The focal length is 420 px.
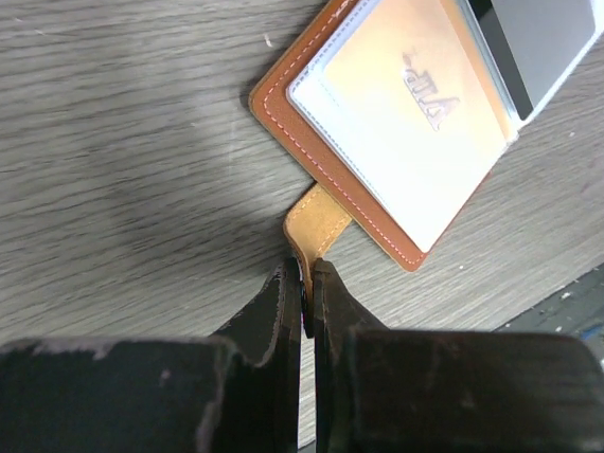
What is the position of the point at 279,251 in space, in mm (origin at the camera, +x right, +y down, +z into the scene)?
(-8, 9, 149)

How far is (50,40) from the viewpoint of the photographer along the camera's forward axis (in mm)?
97

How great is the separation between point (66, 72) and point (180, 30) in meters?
0.03

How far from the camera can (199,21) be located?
11.0 centimetres

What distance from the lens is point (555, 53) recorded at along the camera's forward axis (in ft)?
0.55

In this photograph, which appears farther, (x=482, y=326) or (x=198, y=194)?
(x=482, y=326)

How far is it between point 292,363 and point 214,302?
64 millimetres

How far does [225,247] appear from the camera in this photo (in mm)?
138

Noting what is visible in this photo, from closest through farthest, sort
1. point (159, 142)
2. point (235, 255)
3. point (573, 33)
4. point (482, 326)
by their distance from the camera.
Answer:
point (159, 142) < point (235, 255) < point (573, 33) < point (482, 326)

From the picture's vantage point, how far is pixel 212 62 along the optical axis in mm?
116

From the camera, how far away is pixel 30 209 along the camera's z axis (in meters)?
0.11

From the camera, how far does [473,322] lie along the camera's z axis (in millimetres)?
228

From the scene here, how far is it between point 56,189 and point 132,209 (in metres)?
0.02

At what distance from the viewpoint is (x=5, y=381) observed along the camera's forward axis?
0.03 m

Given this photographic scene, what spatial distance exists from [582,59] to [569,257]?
123 mm

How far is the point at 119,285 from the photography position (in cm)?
12.6

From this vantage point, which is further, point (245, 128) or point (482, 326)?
point (482, 326)

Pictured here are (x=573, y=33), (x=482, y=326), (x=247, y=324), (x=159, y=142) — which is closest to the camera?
(x=247, y=324)

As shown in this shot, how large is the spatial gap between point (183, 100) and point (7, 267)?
6.4cm

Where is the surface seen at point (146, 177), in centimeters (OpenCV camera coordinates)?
(-4.4, -1.4, 11.8)

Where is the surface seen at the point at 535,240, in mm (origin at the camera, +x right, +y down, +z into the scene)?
(132, 8, 230)

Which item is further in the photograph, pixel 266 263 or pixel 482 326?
pixel 482 326

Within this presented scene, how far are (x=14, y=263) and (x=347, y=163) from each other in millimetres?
100
